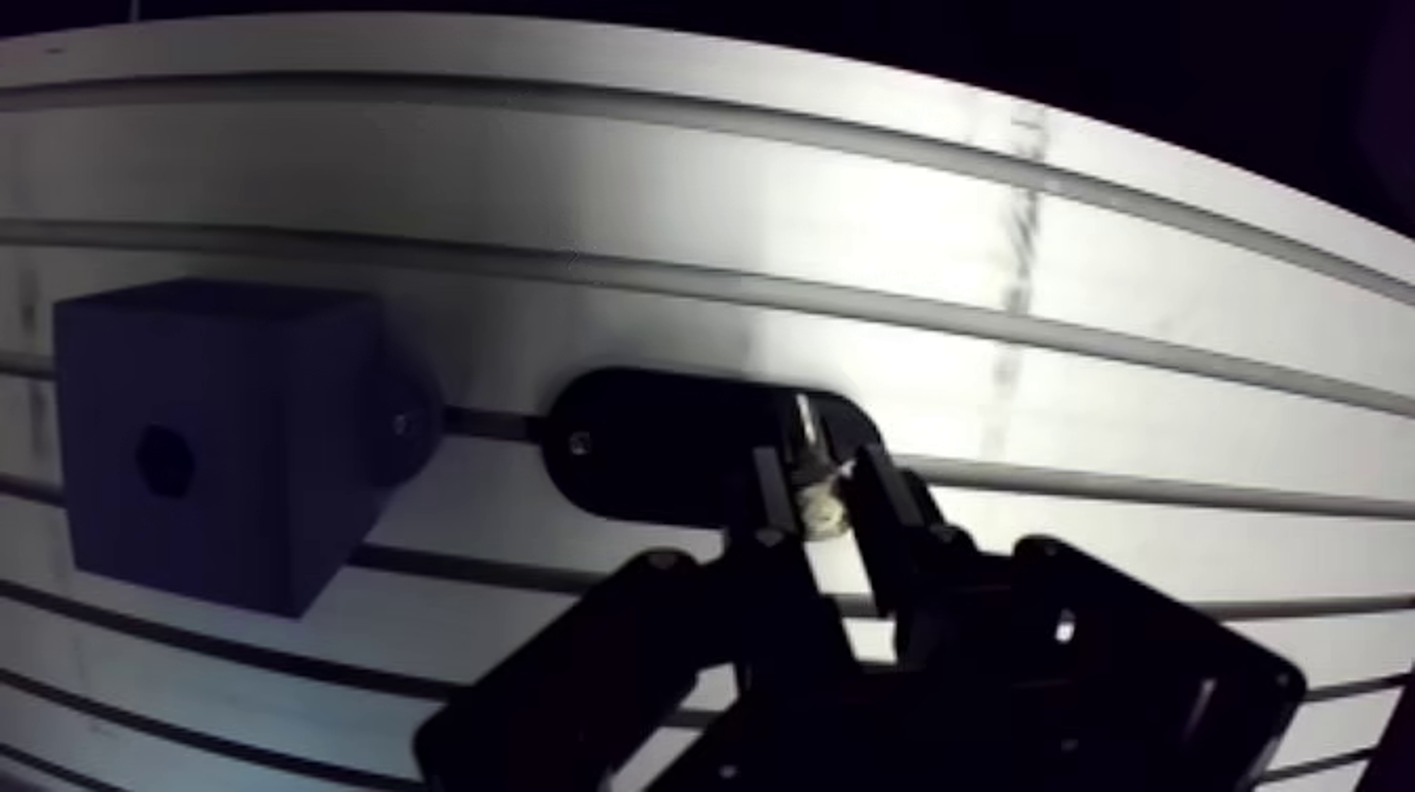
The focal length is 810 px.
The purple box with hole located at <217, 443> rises 7.1 cm from the table.
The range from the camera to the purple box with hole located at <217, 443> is 17.0 cm.
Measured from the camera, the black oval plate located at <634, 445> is 23.5 cm away.
